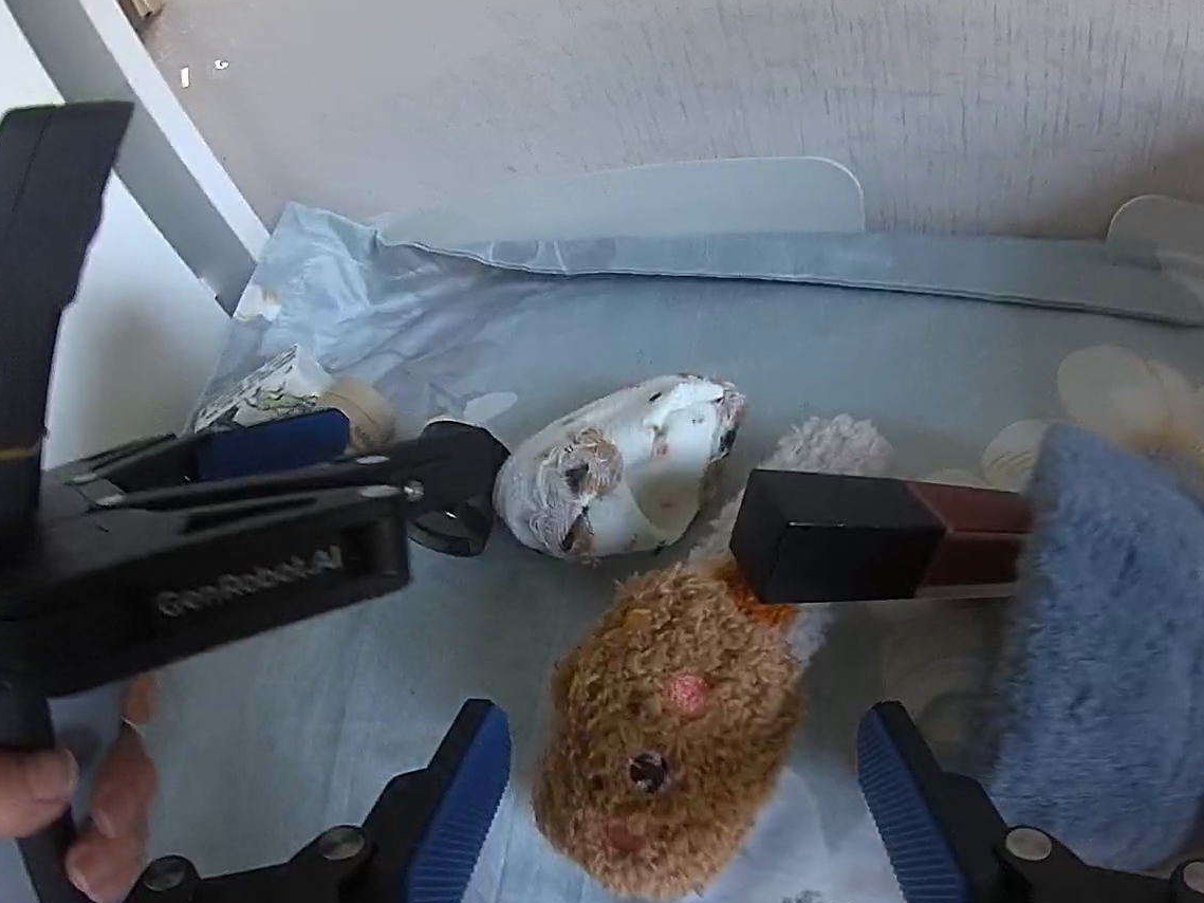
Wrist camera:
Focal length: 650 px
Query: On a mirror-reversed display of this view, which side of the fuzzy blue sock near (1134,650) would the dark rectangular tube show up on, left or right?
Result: right
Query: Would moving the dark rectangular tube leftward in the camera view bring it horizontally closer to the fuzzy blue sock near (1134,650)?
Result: no
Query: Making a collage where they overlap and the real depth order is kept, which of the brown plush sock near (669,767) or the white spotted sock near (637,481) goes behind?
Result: the white spotted sock
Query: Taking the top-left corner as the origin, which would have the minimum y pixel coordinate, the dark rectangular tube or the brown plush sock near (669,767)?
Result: the dark rectangular tube
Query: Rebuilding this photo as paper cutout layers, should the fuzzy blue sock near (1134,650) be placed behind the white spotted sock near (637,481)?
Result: no
